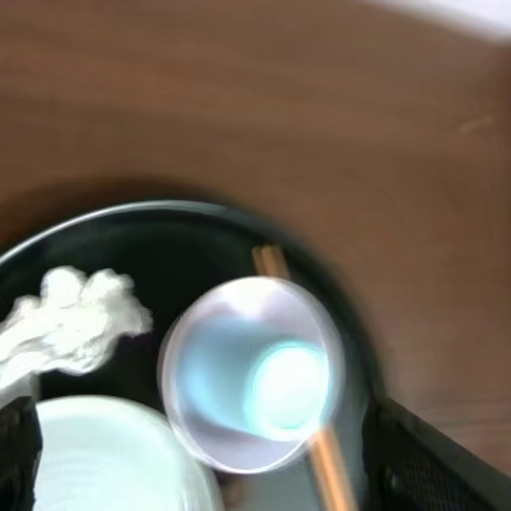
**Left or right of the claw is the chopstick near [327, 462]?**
Right.

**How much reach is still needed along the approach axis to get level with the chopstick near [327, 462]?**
About 17.8 cm.

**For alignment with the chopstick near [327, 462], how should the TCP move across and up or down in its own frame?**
Right: 9.6 cm and down: 22.6 cm.

